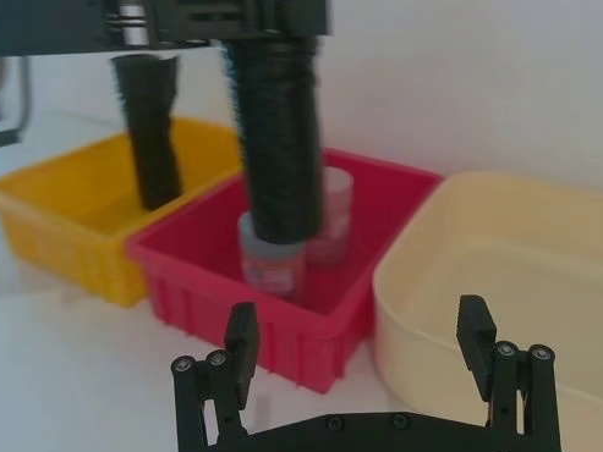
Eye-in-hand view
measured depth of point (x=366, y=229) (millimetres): 484
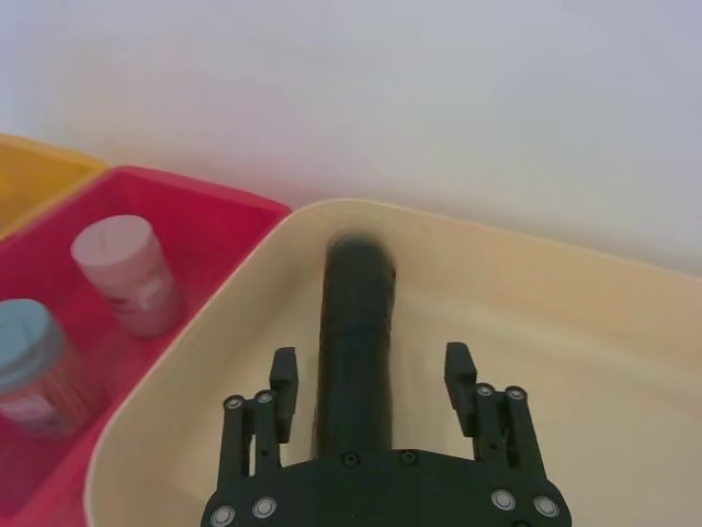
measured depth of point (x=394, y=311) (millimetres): 330
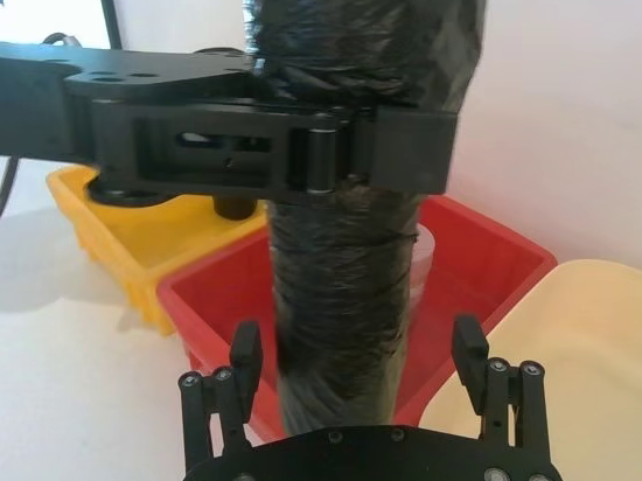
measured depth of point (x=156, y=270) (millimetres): 309
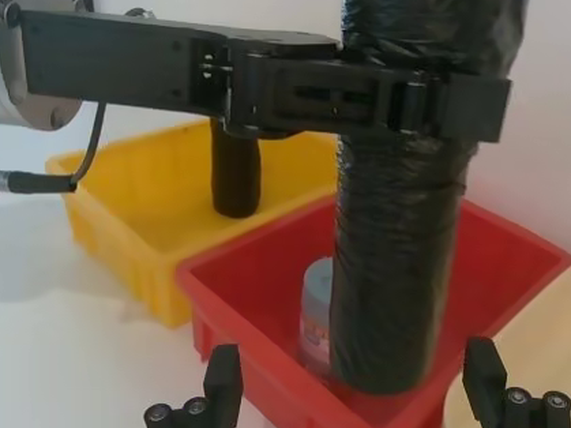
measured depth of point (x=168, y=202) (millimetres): 527
